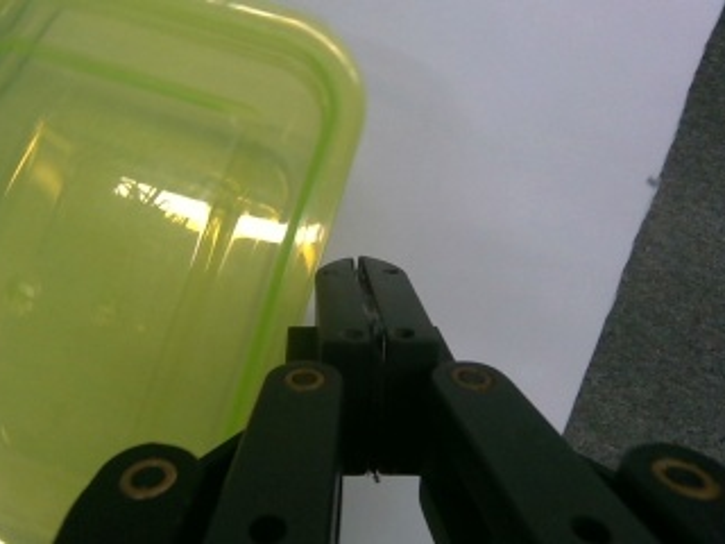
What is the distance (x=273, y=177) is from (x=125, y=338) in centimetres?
6.4

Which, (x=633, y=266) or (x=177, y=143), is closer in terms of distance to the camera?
(x=177, y=143)

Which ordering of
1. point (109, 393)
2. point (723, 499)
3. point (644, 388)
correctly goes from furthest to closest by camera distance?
1. point (644, 388)
2. point (109, 393)
3. point (723, 499)

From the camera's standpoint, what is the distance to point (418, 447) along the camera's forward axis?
0.262 ft

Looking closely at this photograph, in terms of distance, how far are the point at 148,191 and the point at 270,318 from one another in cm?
5.4

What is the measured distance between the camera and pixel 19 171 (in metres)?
0.139

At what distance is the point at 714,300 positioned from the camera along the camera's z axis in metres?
0.895

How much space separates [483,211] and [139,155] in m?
0.108

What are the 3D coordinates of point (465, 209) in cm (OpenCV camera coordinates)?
(3.1, -1.9, 15.7)

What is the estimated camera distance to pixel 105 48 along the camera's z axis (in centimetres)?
14.8

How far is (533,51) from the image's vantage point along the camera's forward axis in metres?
0.169

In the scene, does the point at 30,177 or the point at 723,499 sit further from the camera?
the point at 30,177

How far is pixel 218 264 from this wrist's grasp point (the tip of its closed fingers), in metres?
0.053

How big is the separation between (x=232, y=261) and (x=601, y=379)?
2.754 feet

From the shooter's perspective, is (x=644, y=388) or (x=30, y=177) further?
(x=644, y=388)

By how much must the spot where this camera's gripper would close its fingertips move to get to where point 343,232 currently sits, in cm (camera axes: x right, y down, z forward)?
(-0.4, -1.8, 3.5)

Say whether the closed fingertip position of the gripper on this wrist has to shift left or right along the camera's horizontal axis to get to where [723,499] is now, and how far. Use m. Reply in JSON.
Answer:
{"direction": "right", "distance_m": 0.041}

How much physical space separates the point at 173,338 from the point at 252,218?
4.2 centimetres

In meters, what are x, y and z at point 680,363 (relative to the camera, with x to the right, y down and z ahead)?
(0.525, 0.152, 0.869)

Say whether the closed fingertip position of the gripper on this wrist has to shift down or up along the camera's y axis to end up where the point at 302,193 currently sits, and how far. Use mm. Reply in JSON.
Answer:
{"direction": "up", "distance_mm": 30}

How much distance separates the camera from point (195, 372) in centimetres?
13.7

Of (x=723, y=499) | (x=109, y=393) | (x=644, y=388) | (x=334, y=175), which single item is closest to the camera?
(x=723, y=499)

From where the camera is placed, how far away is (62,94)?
0.144 meters

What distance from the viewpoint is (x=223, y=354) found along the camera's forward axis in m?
0.140

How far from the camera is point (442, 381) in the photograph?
0.238ft

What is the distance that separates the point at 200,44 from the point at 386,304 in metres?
0.116

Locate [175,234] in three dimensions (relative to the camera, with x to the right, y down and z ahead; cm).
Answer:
(-5.7, -1.1, 14.4)
